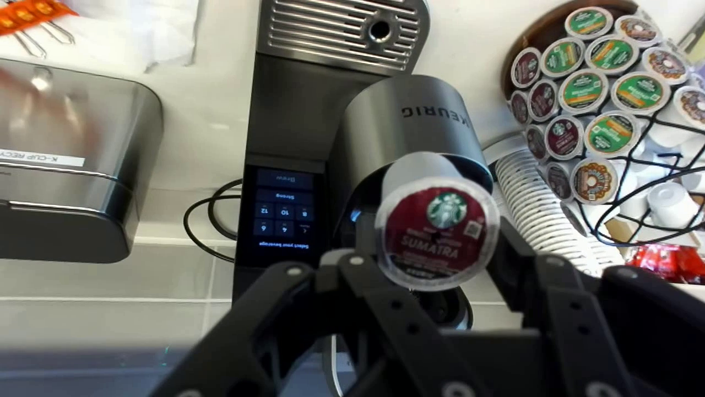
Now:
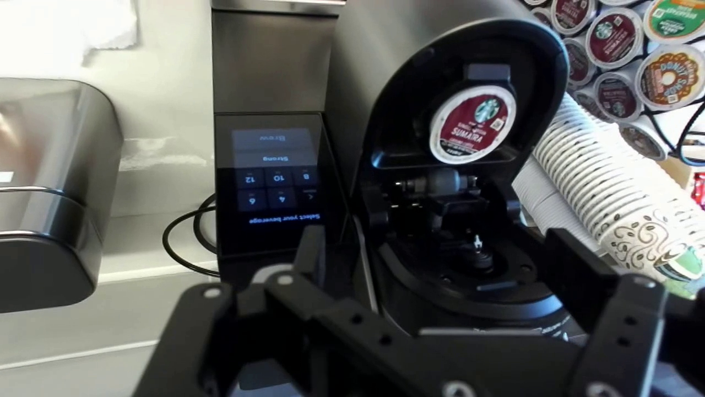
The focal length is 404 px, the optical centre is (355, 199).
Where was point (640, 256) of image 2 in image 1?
hidden
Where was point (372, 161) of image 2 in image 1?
[351, 217]
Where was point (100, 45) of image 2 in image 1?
[161, 61]
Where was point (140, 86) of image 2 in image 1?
[185, 93]
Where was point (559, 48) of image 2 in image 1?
[486, 172]
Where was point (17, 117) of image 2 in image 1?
[84, 105]
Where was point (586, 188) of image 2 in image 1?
[538, 239]
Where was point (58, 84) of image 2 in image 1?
[120, 82]
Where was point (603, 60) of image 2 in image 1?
[554, 152]
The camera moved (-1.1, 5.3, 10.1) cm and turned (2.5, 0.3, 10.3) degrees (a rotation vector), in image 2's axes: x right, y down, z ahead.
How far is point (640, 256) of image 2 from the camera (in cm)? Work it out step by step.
Match in image 1: hidden, so can't triangulate
Depth by eye ≈ 47.2 cm
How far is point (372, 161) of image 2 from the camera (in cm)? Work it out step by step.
Match in image 1: (351, 217)
Lens distortion: small
With the camera's turn undone = (351, 217) rotated by (-2.5, -0.3, -10.3) degrees = (354, 235)
Parallax in y = 235 − 161 = 74 px
Pixels from centre = 235 − 199 = 36 px
Depth = (focal length × move down − pixels from centre × move ahead) ÷ parallax = (404 × 5.3 − 36 × 10.1) ÷ 74 = (2141.2 − 363.6) ÷ 74 = 1777.6 ÷ 74 = 24.0 cm
